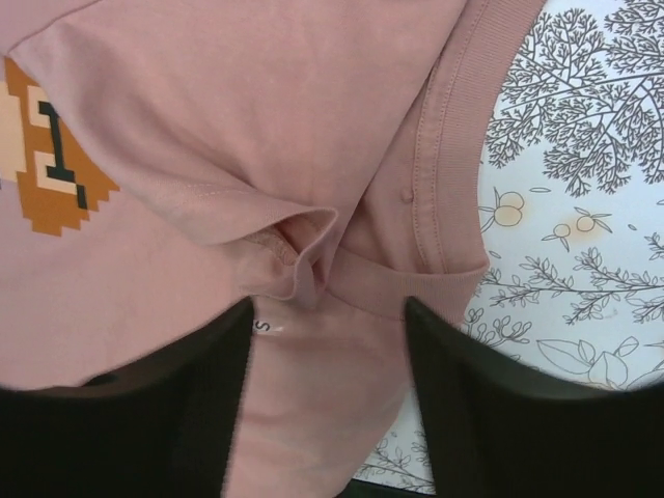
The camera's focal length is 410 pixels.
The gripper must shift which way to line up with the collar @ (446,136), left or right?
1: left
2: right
2
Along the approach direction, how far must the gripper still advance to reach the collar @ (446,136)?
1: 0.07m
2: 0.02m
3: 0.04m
1
